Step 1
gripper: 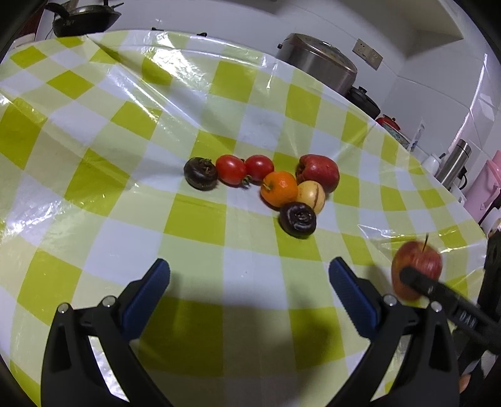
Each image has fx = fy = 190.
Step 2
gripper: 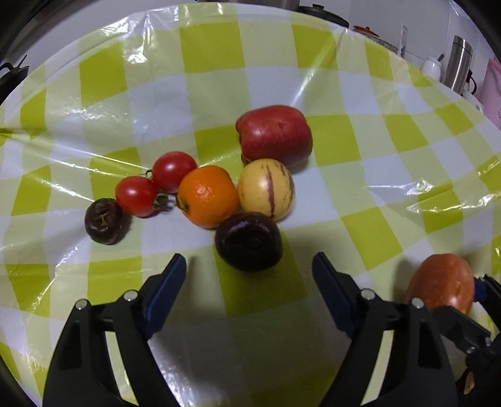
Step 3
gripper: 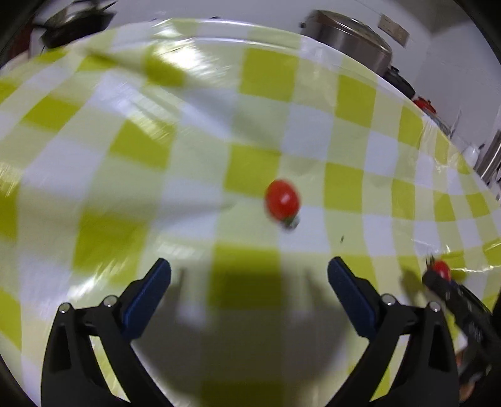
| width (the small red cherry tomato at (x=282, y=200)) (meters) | 0.034 |
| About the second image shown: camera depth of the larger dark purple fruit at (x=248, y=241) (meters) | 0.116 |
